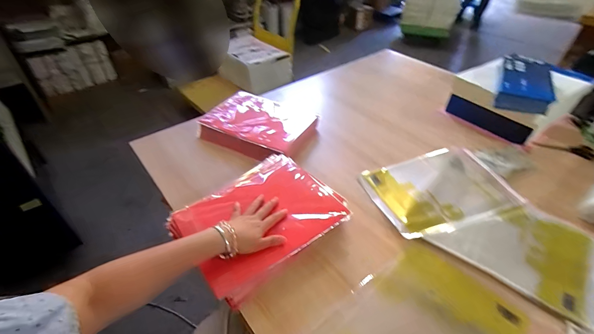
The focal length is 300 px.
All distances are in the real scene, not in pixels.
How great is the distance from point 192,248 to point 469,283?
49.7cm

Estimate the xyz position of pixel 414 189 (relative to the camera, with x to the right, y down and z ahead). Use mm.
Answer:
(283, 54, 715)

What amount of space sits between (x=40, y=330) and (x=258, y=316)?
31.0 cm

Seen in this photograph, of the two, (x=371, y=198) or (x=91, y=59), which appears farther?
(x=91, y=59)

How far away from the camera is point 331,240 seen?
59.7 cm

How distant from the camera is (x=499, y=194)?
710 millimetres

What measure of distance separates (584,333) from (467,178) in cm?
36.3

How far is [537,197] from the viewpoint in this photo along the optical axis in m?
0.706

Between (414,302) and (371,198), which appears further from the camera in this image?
(371,198)

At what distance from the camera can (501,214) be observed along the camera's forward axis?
66.0cm

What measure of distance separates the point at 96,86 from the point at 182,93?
0.661 metres

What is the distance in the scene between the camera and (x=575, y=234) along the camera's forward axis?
62.7 centimetres

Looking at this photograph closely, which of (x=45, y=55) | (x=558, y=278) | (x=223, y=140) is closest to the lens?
(x=558, y=278)

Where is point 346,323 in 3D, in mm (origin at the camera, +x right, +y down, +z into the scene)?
(86, 269, 509)

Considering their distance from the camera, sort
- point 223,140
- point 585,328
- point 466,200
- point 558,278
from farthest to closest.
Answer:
point 223,140 > point 466,200 > point 558,278 > point 585,328

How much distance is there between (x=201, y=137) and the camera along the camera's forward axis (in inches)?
33.75

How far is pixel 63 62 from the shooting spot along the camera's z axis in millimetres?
2068

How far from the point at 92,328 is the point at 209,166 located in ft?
1.786

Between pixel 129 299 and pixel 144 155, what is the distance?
56.1 cm

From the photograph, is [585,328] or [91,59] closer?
[585,328]

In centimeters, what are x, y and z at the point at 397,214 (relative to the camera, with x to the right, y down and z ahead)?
(22.5, 10.7, 66.2)

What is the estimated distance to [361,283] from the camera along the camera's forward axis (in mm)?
551

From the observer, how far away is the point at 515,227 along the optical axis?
63.6 centimetres
